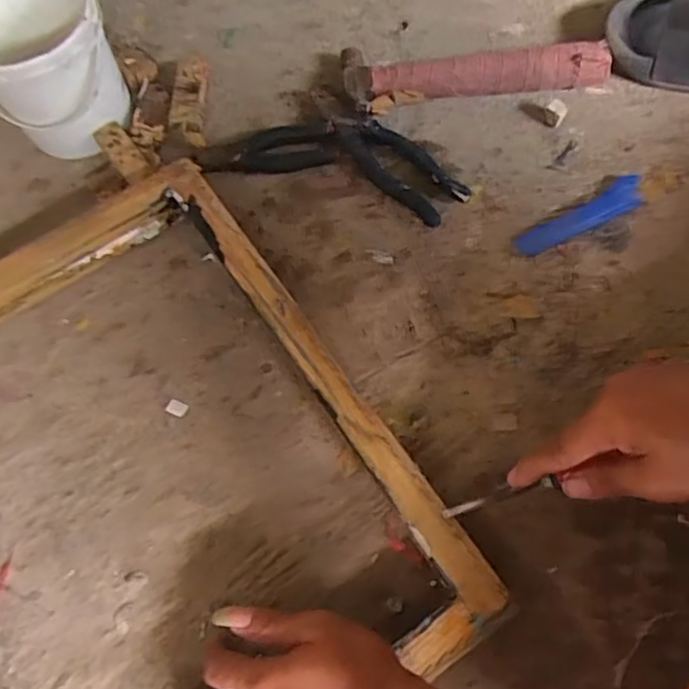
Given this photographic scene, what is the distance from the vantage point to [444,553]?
42.7cm

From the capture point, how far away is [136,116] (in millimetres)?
598

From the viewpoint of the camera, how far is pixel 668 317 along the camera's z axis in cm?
52.2

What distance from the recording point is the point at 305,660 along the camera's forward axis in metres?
0.372

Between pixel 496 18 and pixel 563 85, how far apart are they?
0.115 meters

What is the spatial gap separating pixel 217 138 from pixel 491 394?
0.362 metres

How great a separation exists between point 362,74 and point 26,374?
41.4 centimetres

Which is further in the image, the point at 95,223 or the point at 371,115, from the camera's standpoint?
the point at 371,115

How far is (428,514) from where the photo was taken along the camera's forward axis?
0.437 meters

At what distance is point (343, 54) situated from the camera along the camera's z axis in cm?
61.9

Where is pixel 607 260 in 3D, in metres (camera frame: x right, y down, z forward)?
(0.235, -0.075, 0.548)

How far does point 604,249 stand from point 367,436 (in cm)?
28.1

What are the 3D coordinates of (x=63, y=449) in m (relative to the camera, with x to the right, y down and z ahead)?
(-0.228, 0.085, 0.500)

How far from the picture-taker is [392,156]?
1.918ft

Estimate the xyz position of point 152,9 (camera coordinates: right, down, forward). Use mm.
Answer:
(-208, -363, 667)

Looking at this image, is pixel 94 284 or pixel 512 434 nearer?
pixel 512 434

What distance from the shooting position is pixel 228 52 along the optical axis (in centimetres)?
64.5

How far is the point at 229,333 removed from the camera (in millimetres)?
539

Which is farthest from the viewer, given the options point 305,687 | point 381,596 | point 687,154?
point 687,154

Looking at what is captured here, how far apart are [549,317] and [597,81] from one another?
257mm

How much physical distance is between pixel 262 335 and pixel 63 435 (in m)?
0.181

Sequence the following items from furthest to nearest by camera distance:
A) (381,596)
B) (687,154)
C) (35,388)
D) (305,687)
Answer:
(687,154)
(35,388)
(381,596)
(305,687)
